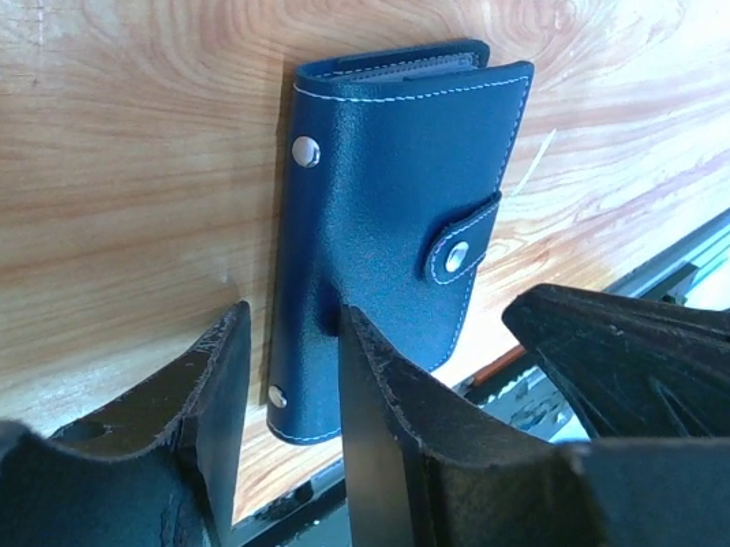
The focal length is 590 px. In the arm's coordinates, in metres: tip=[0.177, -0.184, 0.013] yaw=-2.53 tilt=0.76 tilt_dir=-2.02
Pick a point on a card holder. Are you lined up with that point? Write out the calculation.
Card holder: pixel (404, 117)
Going straight down, the gripper lands at: (291, 316)
Gap right in the picture: about 0.024 m
Gap up in the picture: about 0.049 m
Picture right, in the arm's axes = (cos(yaw), sin(yaw)) = (cos(-2.53), sin(-2.53)) = (-0.819, -0.574)
Picture up, in the arm's axes = (-sin(yaw), cos(yaw)) = (0.574, -0.819)
Move = gap right * picture right + gap up * picture up = 0.024 * (-0.819, -0.574) + 0.049 * (0.574, -0.819) = (0.008, -0.054) m
New position = tip + move = (0.177, -0.184) + (0.008, -0.054) = (0.185, -0.238) m
Distance to move = sqrt(0.008^2 + (-0.054)^2) = 0.055 m
Lined up (within 0.02 m)? 0.055 >= 0.02, so no
